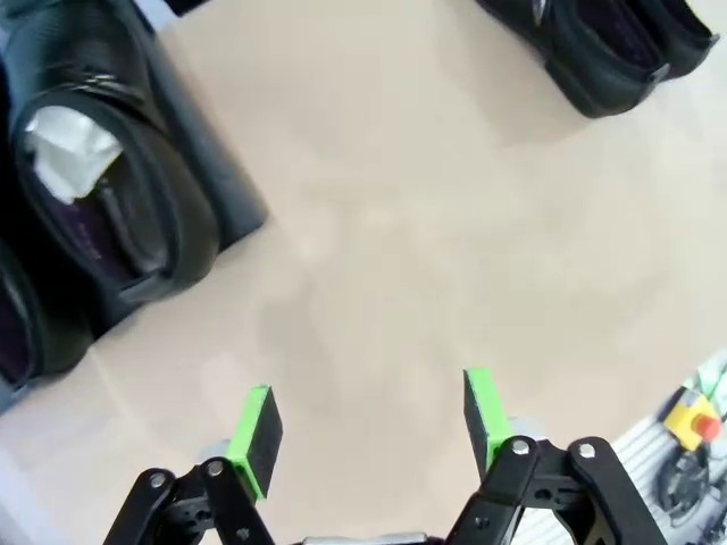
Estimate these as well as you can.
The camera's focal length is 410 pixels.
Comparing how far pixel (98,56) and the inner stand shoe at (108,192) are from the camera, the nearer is pixel (98,56).
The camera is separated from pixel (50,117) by 5.8 in.
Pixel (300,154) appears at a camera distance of 12.9 in.
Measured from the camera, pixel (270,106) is 12.7 in away.
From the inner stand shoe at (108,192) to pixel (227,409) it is 8.5 in.
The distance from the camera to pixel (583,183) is 13.5 in.
